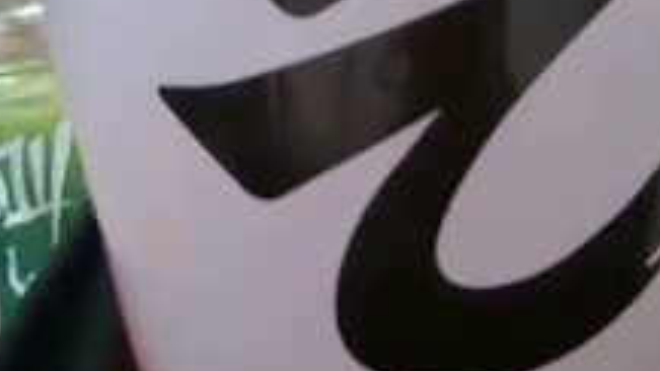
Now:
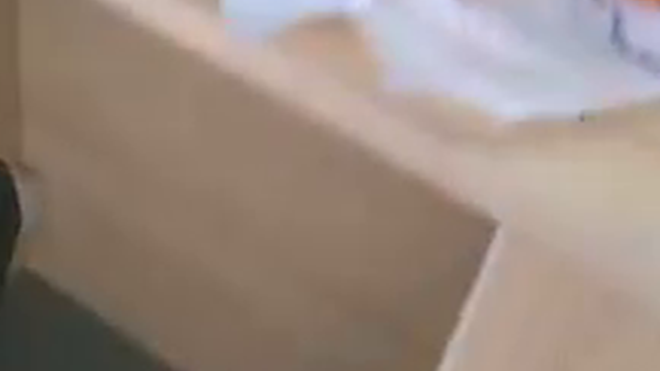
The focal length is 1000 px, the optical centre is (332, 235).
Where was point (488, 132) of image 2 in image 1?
out of view
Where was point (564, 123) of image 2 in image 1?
out of view
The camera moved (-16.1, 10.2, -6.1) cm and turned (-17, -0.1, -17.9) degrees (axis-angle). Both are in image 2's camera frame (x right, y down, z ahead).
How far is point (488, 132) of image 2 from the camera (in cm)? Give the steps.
In image 1: out of view, so can't triangulate
Estimated depth ≈ 34.1 cm
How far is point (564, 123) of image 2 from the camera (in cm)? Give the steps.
In image 1: out of view, so can't triangulate
Estimated depth ≈ 34.5 cm
